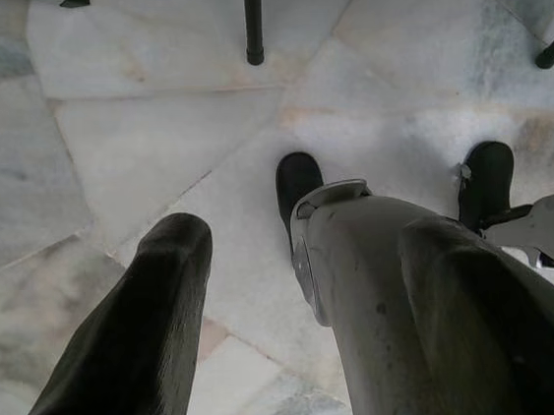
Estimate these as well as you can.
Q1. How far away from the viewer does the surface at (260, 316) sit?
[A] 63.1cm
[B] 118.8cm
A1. A

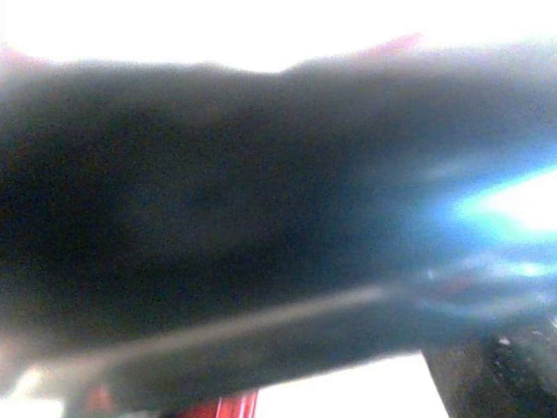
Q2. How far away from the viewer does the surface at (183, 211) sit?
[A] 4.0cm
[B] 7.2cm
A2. B

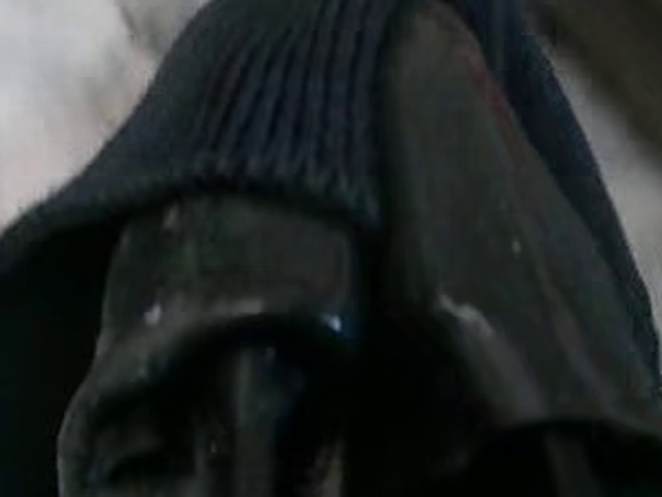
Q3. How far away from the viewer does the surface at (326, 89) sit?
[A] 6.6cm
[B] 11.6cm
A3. A

